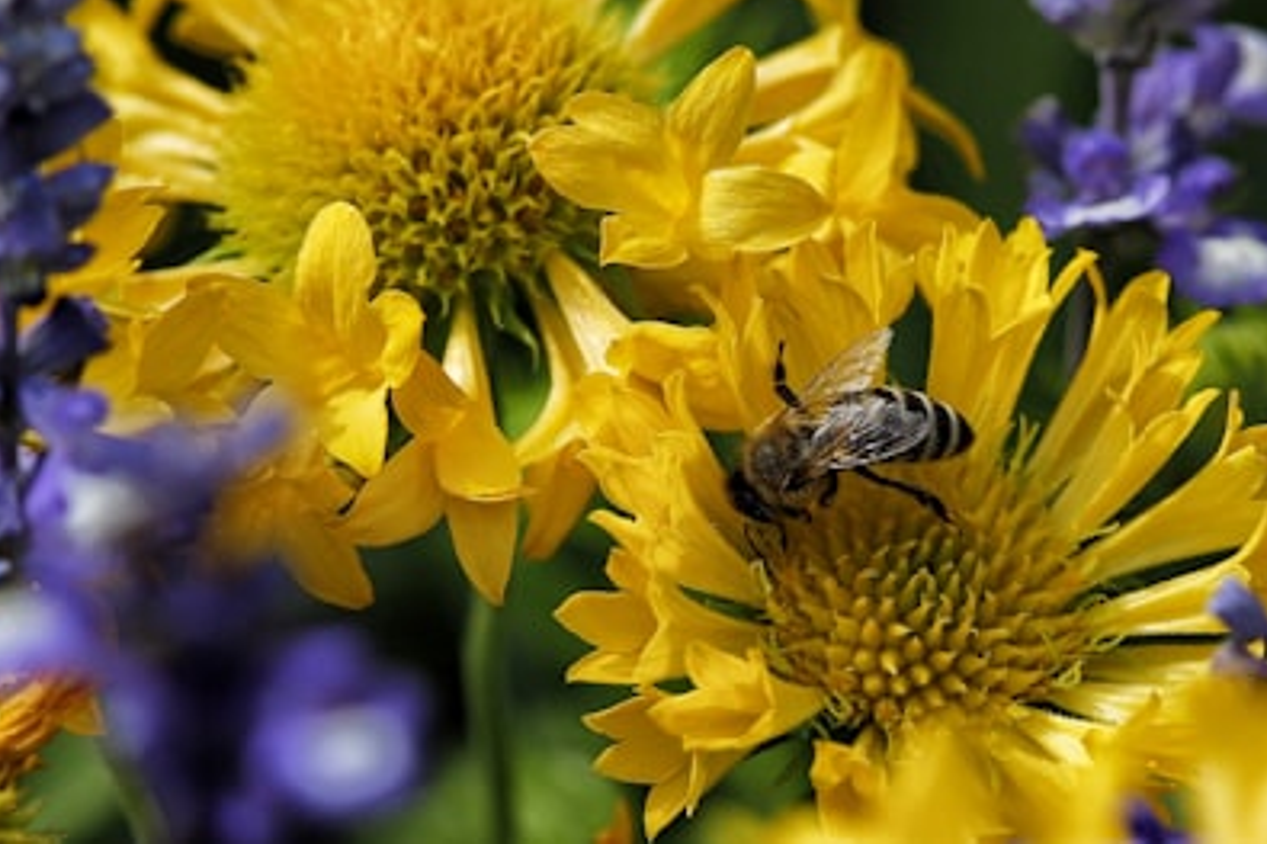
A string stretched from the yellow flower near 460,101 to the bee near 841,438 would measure 45 millimetres.
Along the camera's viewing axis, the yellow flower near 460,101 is 322 millimetres out.
